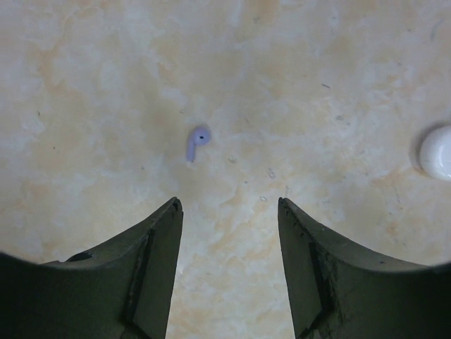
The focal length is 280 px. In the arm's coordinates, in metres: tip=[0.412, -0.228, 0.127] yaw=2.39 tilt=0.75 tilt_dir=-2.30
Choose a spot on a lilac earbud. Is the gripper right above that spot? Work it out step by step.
Lilac earbud: at (199, 137)
Where the gripper would land: (234, 176)
Gap right in the image ≈ -0.030 m
Gap up in the image ≈ 0.036 m
Image right, in the arm's axes = (cos(yaw), sin(yaw)) = (cos(2.39), sin(2.39)) = (-0.731, 0.683)
Image up, in the arm's axes = (-sin(yaw), cos(yaw)) = (-0.683, -0.731)
Move = gap right × image right + gap up × image up = -0.030 × (-0.731, 0.683) + 0.036 × (-0.683, -0.731) = (-0.003, -0.047) m
Goal = tip + move = (0.412, -0.228) + (-0.003, -0.047) = (0.409, -0.275) m
Length of the move = √((-0.003)² + (-0.047)²) = 0.047 m
Lined up (within 0.02 m)? 0.047 ≥ 0.02, so no
